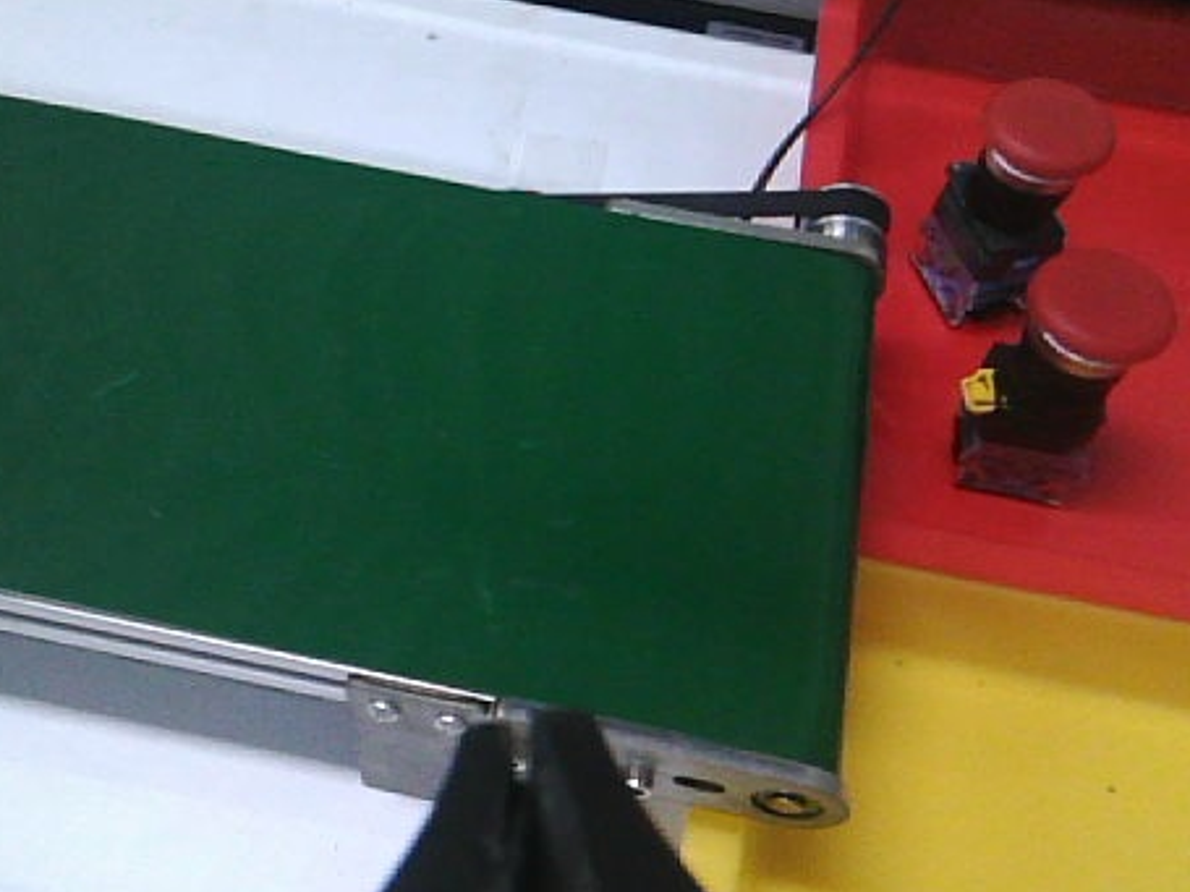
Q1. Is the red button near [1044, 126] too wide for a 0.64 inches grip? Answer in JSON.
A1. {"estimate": true}

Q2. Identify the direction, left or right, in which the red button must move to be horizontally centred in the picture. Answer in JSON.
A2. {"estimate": "left"}

